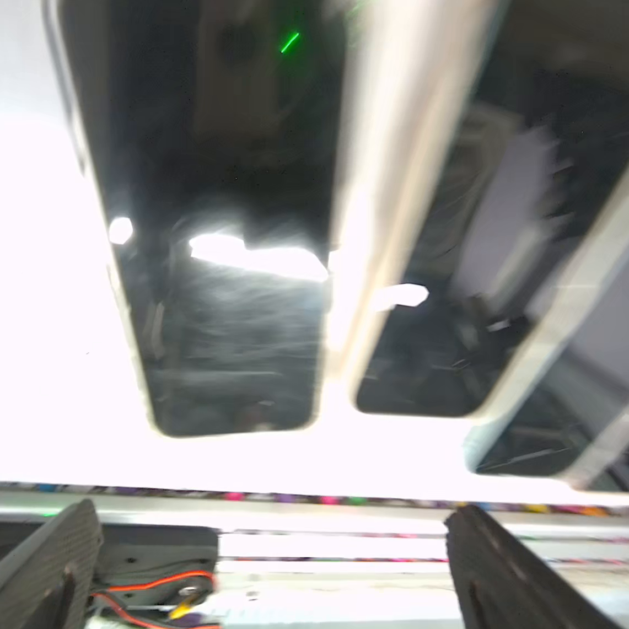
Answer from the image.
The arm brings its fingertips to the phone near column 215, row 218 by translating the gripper 20 millimeters left, 60 millimeters up and 57 millimeters forward.
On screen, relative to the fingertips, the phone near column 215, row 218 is higher.
